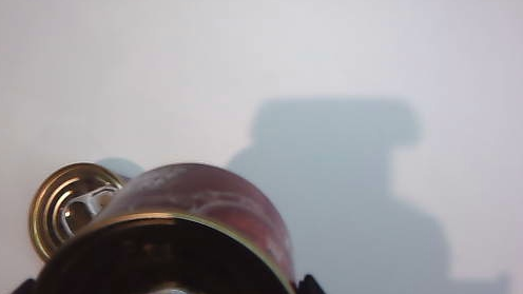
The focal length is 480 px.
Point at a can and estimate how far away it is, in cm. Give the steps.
Location: (177, 274)
Edges: (47, 263), (292, 263)
Size in pixels = 292 − 47 = 245 px
Physical size ≈ 4.7 cm
Depth = focal length × physical size ÷ size in pixels = 480 × 4.7 ÷ 245 = 9.2 cm
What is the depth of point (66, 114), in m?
0.294
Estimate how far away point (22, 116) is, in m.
0.298
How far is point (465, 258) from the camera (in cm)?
24.1
